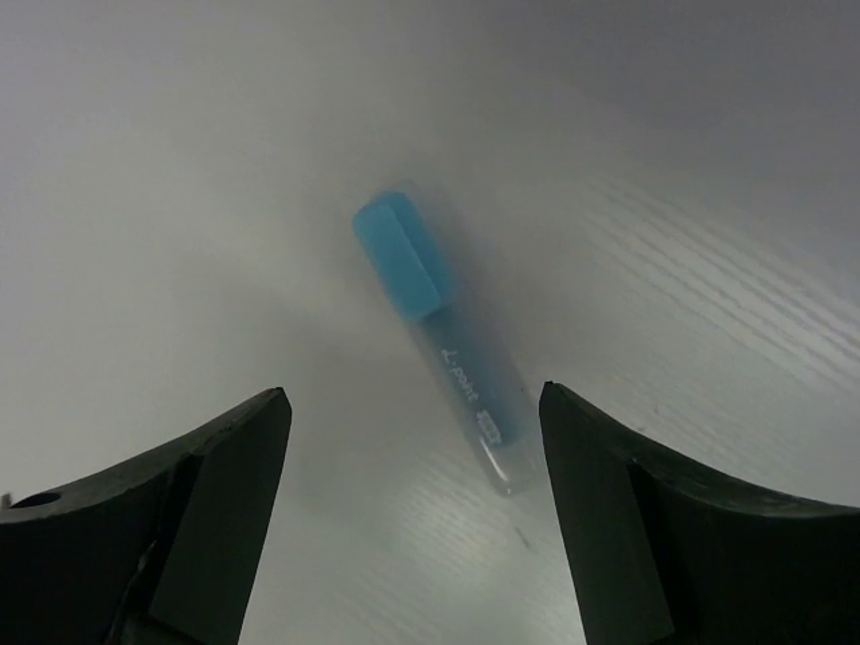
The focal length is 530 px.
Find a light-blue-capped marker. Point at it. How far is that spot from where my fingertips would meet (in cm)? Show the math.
Where the fingertips would meet: at (414, 395), depth ≈ 14.9 cm
Light-blue-capped marker: at (479, 376), depth ≈ 20.4 cm
Ahead = object depth - fingertip depth = 20.4 - 14.9 = 5.5 cm
Right of the fingertips ≈ 2.3 cm
Down from the fingertips ≈ 0.0 cm
Total distance = √(ahead² + right² + down²) = √(5.5² + 2.3² + 0.0²) = 6.0 cm
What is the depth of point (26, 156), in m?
0.245
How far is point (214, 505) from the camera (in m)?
0.098
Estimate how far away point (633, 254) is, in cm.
18.4
